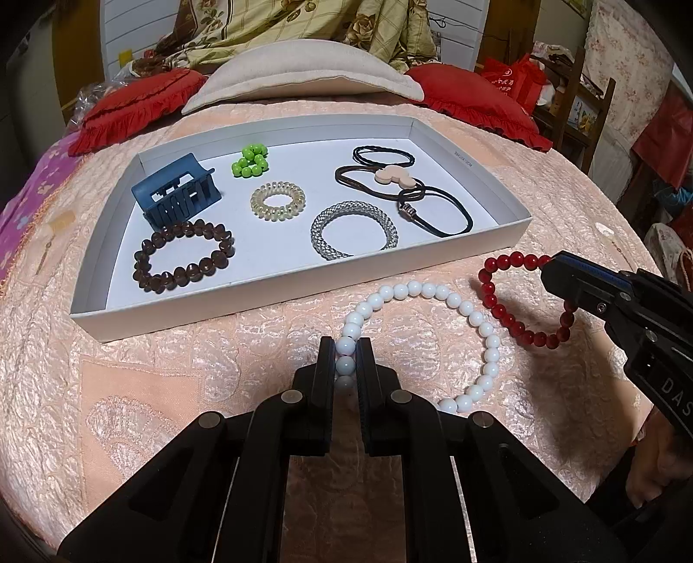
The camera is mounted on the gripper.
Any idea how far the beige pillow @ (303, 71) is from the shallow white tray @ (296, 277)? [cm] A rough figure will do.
42 cm.
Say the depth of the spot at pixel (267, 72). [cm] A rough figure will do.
34 cm.
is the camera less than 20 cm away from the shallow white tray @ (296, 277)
Yes.
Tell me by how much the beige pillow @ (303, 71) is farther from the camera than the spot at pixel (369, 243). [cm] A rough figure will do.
16 cm.
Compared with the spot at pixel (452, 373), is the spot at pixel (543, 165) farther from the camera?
Yes.
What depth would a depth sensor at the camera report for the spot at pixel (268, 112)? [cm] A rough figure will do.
34 cm.
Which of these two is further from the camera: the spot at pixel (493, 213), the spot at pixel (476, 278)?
The spot at pixel (493, 213).
